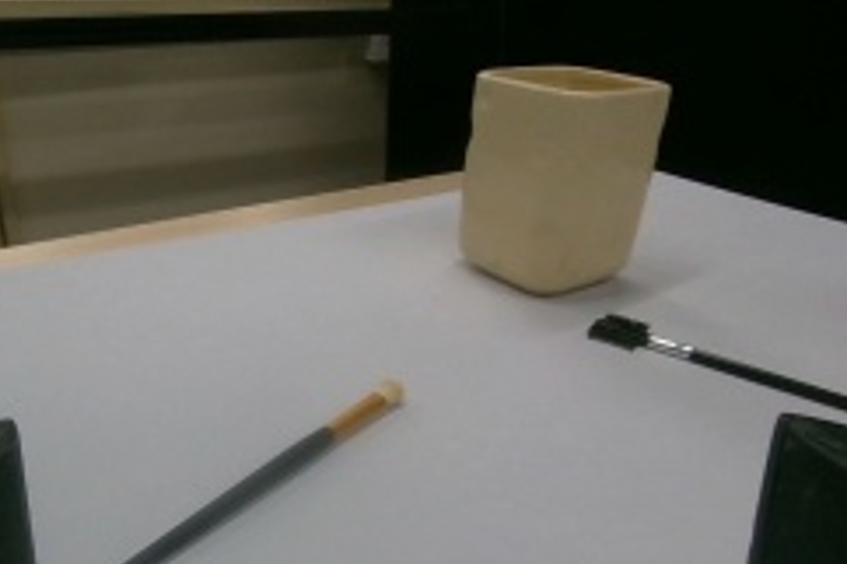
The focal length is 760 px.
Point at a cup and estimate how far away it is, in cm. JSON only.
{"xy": [568, 120], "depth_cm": 37.7}
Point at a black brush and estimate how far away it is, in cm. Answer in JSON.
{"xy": [617, 331], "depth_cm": 38.7}
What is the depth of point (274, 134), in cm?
179.7
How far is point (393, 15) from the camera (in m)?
1.38
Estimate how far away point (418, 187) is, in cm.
69.3
